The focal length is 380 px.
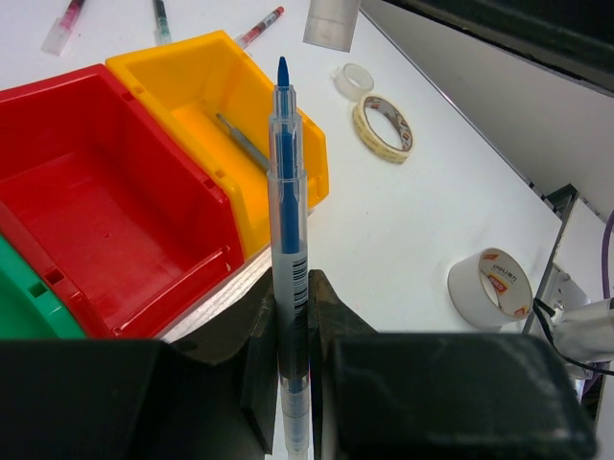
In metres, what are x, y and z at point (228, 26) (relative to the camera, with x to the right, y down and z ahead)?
(-0.101, -0.261, 0.465)

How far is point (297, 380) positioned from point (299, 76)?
44.4 cm

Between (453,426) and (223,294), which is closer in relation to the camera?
(453,426)

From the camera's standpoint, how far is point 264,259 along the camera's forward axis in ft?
1.146

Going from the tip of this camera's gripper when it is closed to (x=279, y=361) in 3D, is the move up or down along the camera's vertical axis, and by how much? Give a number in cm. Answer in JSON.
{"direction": "down", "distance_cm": 2.2}

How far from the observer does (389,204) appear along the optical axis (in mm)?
450

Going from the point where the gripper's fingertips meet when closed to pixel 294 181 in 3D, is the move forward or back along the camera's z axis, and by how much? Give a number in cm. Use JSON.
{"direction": "back", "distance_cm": 5.7}

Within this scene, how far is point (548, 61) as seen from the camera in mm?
74

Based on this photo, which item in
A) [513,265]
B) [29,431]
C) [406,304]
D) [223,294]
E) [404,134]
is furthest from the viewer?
[404,134]

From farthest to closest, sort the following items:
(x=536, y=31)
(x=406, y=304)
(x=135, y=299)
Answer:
(x=406, y=304) → (x=135, y=299) → (x=536, y=31)

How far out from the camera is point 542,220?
1.923 ft

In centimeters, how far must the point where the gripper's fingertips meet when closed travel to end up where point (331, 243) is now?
24.1

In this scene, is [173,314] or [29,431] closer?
[29,431]

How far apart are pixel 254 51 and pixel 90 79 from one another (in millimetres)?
250

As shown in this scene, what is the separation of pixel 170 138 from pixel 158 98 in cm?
9.3

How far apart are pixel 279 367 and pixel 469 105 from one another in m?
0.710

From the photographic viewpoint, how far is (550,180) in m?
0.680

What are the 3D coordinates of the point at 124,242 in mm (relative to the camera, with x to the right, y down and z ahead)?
(-149, 7, 299)

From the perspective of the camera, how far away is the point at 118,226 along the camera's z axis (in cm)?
30.2

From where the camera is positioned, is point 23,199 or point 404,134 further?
point 404,134

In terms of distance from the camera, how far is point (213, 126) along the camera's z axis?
15.25 inches

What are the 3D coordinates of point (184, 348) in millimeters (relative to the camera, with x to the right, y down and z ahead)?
(-23, 21, 69)

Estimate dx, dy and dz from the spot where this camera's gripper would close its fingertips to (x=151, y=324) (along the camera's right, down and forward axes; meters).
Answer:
(-0.100, 0.043, 0.099)

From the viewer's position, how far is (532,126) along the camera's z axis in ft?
2.126

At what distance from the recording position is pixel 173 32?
42.2 cm

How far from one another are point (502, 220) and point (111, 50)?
533 mm

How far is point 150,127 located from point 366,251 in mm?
243
